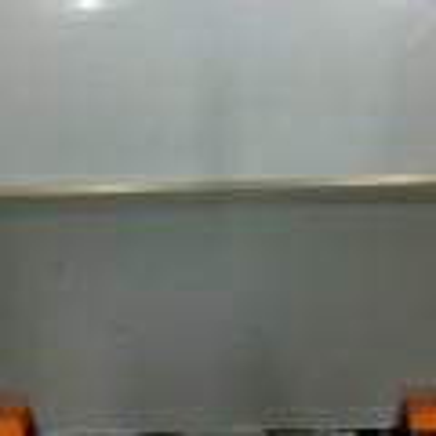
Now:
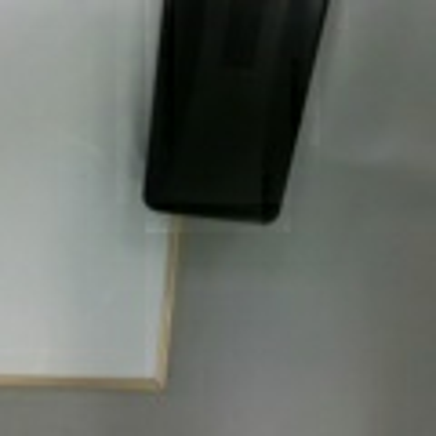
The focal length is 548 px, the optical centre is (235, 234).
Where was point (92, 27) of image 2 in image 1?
out of view
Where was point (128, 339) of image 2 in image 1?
out of view
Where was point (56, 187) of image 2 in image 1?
out of view
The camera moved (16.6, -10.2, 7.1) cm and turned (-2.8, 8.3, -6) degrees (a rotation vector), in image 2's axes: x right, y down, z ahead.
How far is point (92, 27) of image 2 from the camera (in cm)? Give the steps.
Match in image 1: out of view, so can't triangulate
Depth by eye ≈ 19.7 cm
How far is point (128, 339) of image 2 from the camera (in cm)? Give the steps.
Match in image 1: out of view, so can't triangulate
Depth by eye ≈ 25.0 cm
